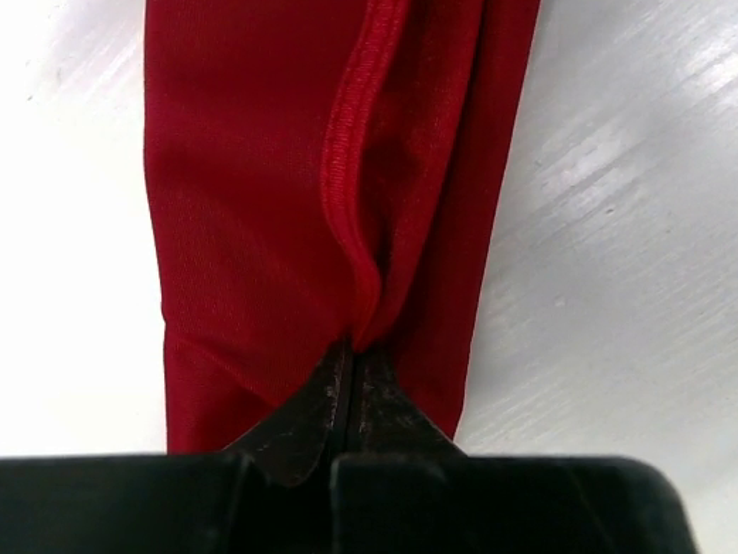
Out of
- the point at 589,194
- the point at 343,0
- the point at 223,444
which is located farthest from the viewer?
the point at 223,444

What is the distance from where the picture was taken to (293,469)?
0.223ft

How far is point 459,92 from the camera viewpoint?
12.1 cm

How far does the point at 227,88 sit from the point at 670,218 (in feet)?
0.374

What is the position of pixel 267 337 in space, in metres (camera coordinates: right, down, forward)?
(-0.026, 0.016, 0.144)

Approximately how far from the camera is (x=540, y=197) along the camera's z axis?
0.141 metres

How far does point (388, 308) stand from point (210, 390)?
5.9cm

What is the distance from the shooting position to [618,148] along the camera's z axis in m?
0.136

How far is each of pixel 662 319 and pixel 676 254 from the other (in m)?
0.018

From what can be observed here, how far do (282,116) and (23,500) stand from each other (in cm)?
10.7

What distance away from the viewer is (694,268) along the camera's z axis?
0.143 metres

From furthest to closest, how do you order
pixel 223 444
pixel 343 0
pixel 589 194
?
pixel 223 444 → pixel 589 194 → pixel 343 0

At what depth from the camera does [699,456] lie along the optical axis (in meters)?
0.160

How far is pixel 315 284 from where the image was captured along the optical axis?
13.7cm

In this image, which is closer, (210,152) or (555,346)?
(210,152)

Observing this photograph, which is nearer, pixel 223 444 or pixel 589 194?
pixel 589 194

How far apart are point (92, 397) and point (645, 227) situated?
16.5cm

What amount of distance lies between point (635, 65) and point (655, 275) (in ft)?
0.175

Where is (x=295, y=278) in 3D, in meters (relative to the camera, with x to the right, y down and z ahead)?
(-0.018, 0.000, 0.137)

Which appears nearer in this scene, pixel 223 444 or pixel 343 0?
pixel 343 0

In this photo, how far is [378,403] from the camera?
9.8 centimetres

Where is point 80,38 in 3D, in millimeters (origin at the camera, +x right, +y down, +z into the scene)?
(-71, -58, 137)

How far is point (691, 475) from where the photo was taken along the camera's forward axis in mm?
162
